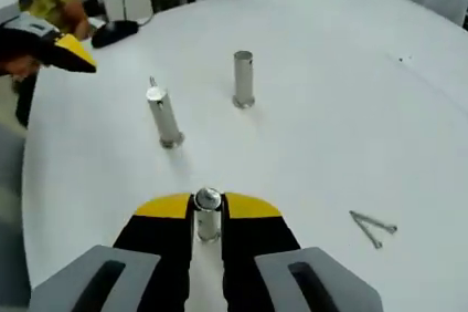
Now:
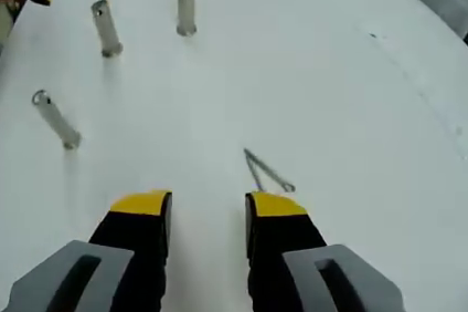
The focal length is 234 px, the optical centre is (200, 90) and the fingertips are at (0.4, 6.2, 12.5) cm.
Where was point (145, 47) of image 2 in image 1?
[206, 128]
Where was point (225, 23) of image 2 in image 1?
[275, 84]
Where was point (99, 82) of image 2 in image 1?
[171, 179]
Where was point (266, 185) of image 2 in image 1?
[375, 235]
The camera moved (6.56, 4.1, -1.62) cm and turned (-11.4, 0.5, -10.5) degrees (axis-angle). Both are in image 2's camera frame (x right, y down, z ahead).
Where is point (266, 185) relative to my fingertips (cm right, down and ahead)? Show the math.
Match in image 1: (375, 235)
Lens distortion: too large to triangulate
Depth ≈ 16.2 cm
Right of the camera ≈ 5.0 cm
Down from the camera ≈ 7.2 cm
From the fingertips = (right, down, depth) - fingertips = (5.0, 7.2, 16.2) - (0.4, 6.2, 12.5) = (4.6, 1.0, 3.7) cm
Would closing now pinch that exact spot? no
